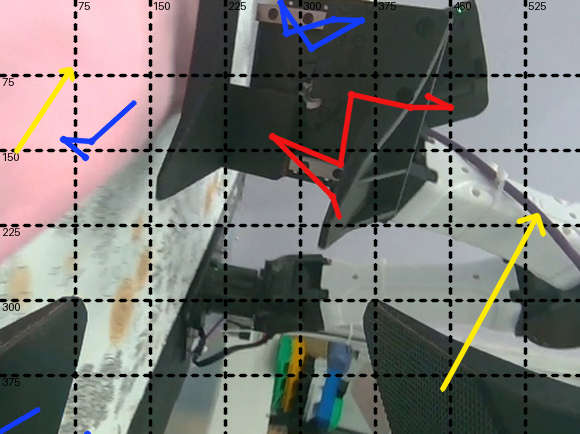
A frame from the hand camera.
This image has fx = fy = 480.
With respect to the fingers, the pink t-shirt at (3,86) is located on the left.
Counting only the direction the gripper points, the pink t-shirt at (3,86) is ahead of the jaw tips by 2.5 cm.
